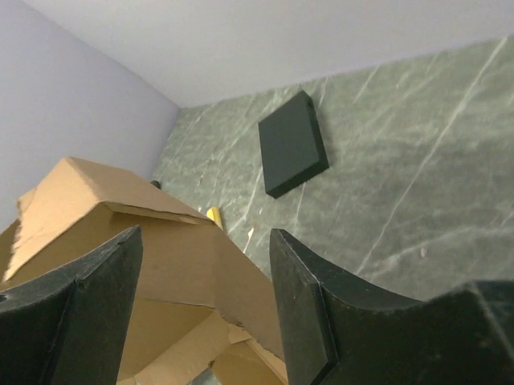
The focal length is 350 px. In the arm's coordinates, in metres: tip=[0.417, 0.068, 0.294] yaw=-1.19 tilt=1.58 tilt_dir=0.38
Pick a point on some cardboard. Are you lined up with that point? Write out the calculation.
Cardboard: pixel (202, 325)
Going straight down, the gripper lands at: (454, 360)
Gap right in the picture ≈ -0.284 m
Gap up in the picture ≈ 0.093 m
Picture right, in the arm's axes = (cos(yaw), sin(yaw)) = (cos(-1.19), sin(-1.19)) = (0.372, -0.928)
Picture up, in the arm's axes = (-sin(yaw), cos(yaw)) = (0.928, 0.372)
Move = gap right × picture right + gap up × picture up = -0.284 × (0.372, -0.928) + 0.093 × (0.928, 0.372) = (-0.019, 0.298) m
Target = tip + move = (0.417, 0.068) + (-0.019, 0.298) = (0.398, 0.366) m
Length of the move = √((-0.019)² + 0.298²) = 0.299 m
Lined up (within 0.02 m)? 0.299 ≥ 0.02, so no
